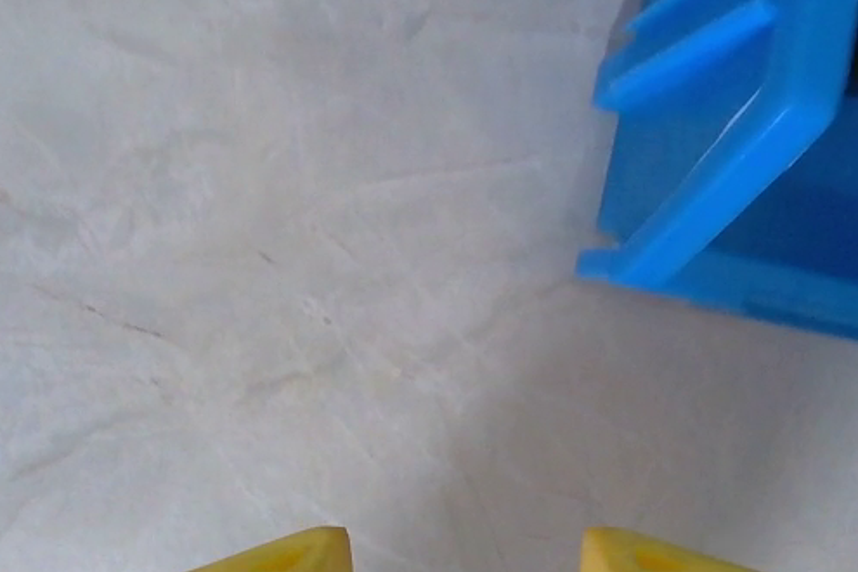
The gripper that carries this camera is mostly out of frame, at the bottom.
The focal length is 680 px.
* **jaw tips to the translucent blue plastic bin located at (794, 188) forward along the tool axis:** 7 inches.
* **the translucent blue plastic bin side relative to gripper (left/right):** Right.
